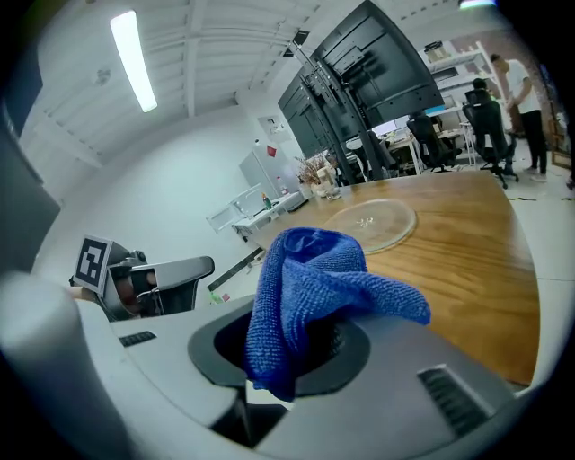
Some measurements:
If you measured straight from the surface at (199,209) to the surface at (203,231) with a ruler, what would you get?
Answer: Straight line: 34 centimeters.
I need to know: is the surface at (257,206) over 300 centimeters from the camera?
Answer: Nope.
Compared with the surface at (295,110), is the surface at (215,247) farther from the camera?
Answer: Yep.
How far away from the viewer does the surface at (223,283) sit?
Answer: It's 213 centimeters away.
